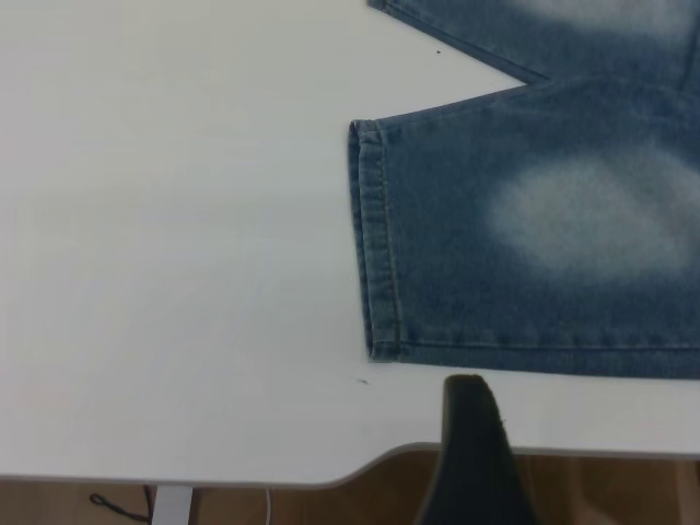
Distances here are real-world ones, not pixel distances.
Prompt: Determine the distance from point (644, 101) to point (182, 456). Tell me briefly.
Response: approx 405 millimeters

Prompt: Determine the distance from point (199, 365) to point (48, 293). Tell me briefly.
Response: approx 113 millimeters

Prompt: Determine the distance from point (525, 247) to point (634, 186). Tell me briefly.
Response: approx 96 millimeters

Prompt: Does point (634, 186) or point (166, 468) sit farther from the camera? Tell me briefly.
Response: Probably point (634, 186).

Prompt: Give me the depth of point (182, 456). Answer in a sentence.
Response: It's roughly 375 millimeters from the lens.

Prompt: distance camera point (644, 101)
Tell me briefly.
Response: Looks like 501 millimeters.

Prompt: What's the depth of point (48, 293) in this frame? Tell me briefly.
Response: Approximately 428 millimeters.

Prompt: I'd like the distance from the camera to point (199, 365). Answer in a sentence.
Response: The camera is 402 millimeters from point (199, 365).

